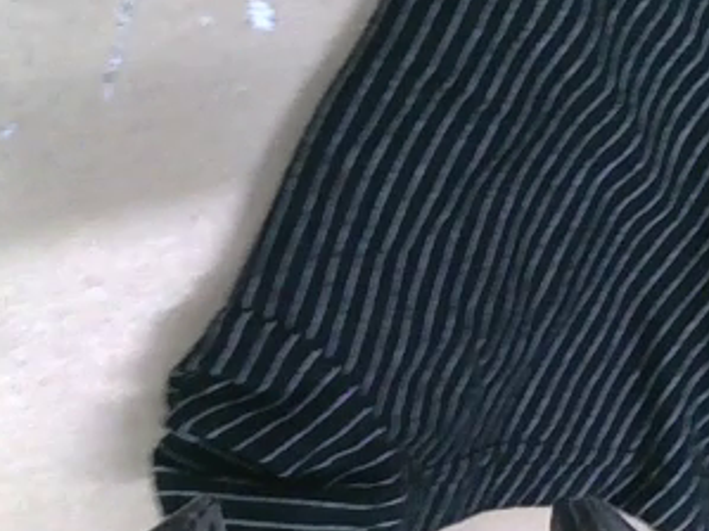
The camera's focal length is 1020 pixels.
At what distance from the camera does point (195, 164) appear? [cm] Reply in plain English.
21.4 cm from the camera.
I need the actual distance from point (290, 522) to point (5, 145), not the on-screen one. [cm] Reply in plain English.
My estimate is 9.6 cm.
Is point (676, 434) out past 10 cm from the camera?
yes
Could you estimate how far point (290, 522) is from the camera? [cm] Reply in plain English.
About 22.3 cm from the camera.
